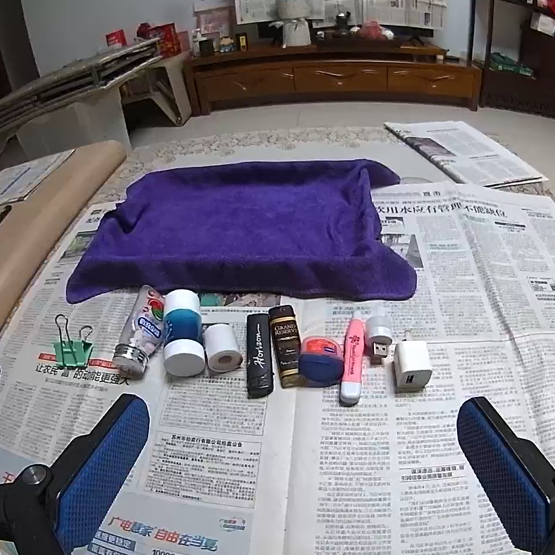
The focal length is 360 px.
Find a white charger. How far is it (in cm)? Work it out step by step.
Position in the image: (412, 358)
Edges: (393, 363), (429, 359)
Apparent size = √((429 - 393)² + (363 - 359)²) = 36 px
True size ≈ 2.8 cm
Distance = focal length · true size / apparent size = 360 · 2.8 / 36 = 28.0 cm
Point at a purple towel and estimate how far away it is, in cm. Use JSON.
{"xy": [238, 228], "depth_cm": 42.9}
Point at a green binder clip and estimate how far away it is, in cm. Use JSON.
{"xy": [71, 353], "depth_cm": 31.0}
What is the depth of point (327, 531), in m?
0.205
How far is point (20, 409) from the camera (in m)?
0.273
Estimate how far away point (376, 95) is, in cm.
193.9
